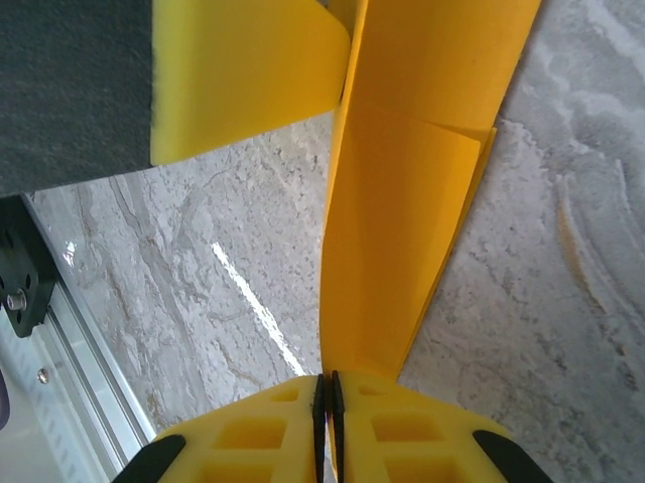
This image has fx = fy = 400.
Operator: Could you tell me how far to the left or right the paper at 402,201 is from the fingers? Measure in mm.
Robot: 18mm right
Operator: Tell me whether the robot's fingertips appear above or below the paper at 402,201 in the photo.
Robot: below
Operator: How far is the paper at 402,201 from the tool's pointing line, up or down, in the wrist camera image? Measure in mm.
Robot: 41mm up
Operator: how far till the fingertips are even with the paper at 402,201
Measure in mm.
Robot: 18mm
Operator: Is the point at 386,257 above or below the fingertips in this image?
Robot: above
